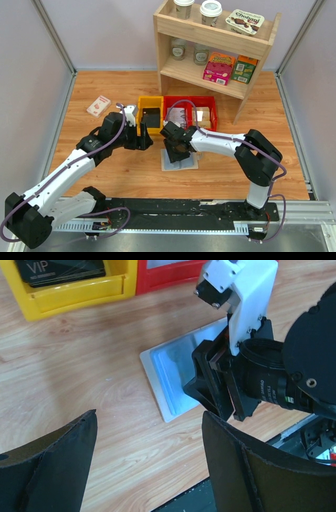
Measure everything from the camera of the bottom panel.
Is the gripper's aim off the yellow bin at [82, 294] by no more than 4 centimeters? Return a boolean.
False
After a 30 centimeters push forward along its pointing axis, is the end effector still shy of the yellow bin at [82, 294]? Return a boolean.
False
